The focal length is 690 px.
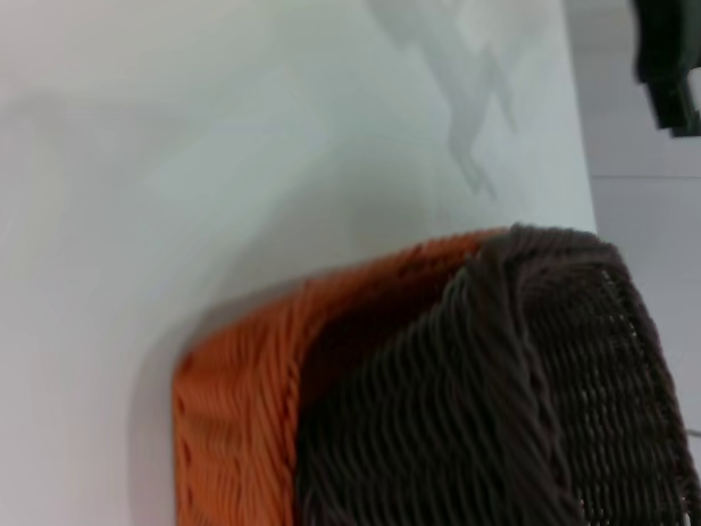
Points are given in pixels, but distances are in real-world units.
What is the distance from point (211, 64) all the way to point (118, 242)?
0.091m

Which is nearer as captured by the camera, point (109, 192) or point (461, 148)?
point (109, 192)

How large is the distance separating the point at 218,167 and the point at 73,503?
0.500ft

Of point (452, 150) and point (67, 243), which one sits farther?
point (452, 150)

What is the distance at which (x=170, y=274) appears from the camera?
30.1 centimetres

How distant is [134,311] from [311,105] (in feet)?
0.475

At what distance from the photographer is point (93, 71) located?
0.865 feet

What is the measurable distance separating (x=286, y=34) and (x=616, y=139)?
0.737 metres

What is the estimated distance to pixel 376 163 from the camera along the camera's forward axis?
0.414 metres

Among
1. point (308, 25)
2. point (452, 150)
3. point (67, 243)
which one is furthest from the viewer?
point (452, 150)

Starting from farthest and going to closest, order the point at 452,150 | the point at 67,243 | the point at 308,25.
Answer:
1. the point at 452,150
2. the point at 308,25
3. the point at 67,243

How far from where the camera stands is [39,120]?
0.249m

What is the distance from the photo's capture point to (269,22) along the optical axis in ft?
1.096

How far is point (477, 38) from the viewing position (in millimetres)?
499

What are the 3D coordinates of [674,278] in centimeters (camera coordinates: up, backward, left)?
(-2.1, -91.6, -43.1)

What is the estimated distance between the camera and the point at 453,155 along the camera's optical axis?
487 mm

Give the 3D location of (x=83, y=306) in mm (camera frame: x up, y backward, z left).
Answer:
(-17, -271, 103)

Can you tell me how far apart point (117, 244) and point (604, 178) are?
0.840 meters

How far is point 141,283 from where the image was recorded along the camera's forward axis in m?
0.290

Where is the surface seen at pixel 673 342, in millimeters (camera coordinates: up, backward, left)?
(-105, -907, -425)

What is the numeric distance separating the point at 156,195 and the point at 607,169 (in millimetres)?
823

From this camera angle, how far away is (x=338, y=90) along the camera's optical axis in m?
0.379

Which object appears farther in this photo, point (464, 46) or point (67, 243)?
point (464, 46)
